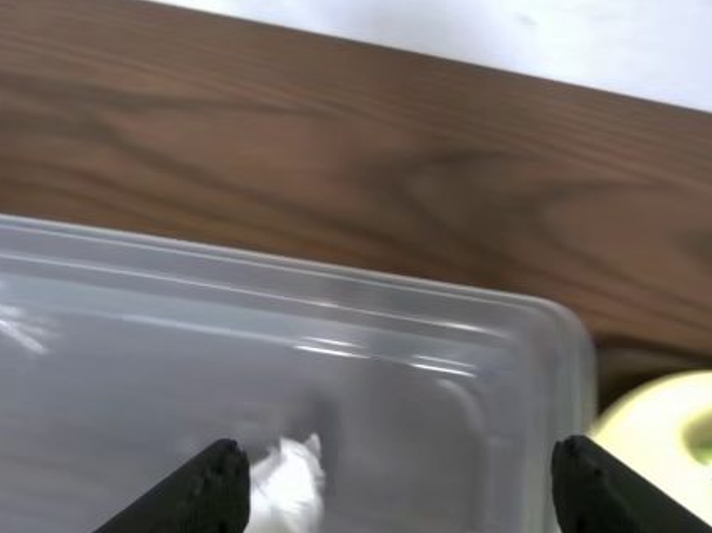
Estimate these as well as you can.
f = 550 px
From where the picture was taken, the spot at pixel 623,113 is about 35 centimetres away.
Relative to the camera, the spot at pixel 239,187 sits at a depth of 33 centimetres.
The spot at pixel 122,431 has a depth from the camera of 28 centimetres.
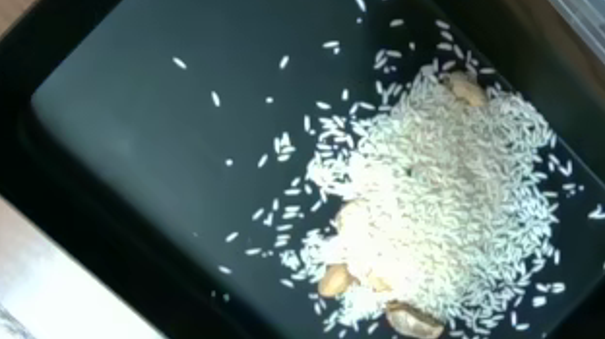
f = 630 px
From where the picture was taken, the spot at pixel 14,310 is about 29 centimetres away.
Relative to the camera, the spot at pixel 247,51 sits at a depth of 28 centimetres.
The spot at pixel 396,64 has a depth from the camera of 28 centimetres.
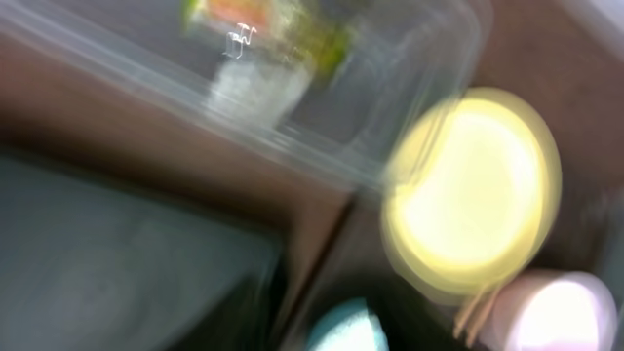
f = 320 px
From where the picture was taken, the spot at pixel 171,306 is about 25 centimetres away.
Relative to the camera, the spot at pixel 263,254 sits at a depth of 27 centimetres.
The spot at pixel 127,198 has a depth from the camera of 24 centimetres.
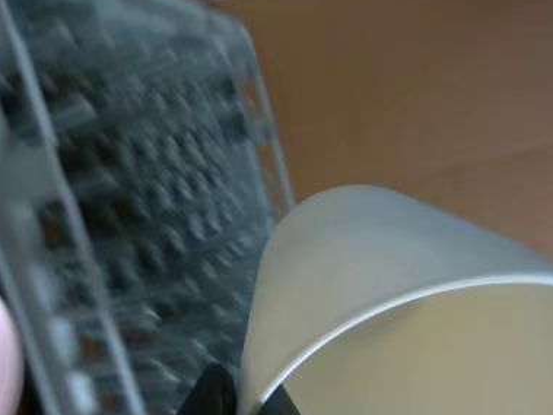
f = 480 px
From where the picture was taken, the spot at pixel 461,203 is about 85 centimetres away.
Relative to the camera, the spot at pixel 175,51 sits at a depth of 63 centimetres.
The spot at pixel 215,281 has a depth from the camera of 60 centimetres.
